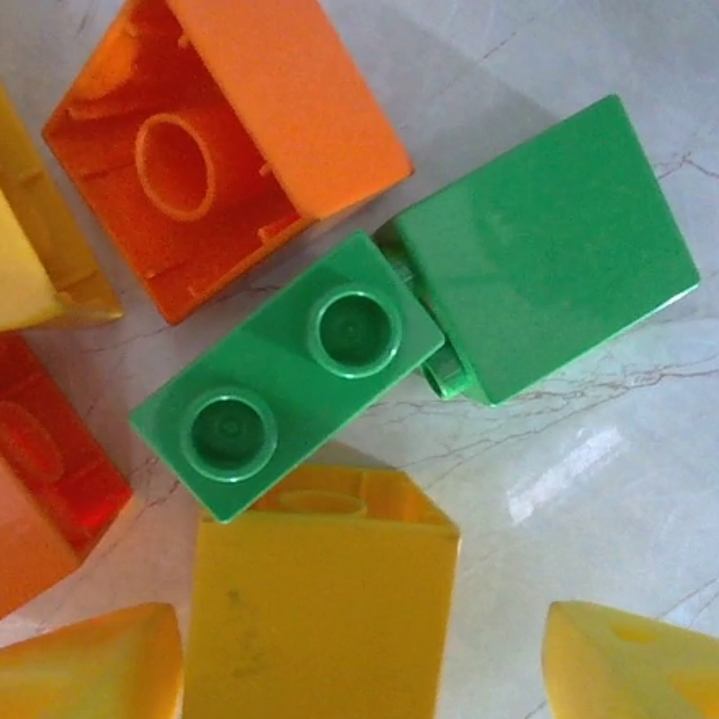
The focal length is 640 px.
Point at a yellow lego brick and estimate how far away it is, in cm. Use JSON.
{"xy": [311, 685], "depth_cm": 7.9}
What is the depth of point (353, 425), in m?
0.11
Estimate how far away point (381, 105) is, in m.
0.10
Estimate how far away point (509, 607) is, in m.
0.12
